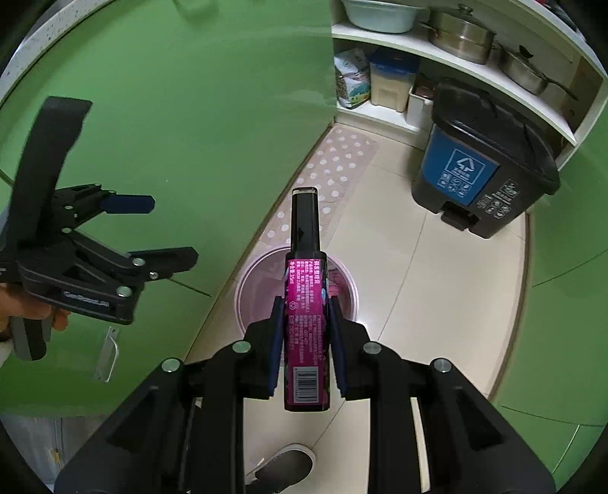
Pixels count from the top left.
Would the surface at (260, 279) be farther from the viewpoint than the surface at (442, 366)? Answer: yes
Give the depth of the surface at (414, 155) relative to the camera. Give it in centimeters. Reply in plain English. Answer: Estimated at 81.6 centimeters.
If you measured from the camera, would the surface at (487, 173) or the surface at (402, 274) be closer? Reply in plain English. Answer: It looks like the surface at (487, 173) is nearer.
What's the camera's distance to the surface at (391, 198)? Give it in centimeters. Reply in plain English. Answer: Looks like 75.6 centimeters.
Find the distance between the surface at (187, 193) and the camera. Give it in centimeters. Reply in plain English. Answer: Estimated at 39.1 centimeters.
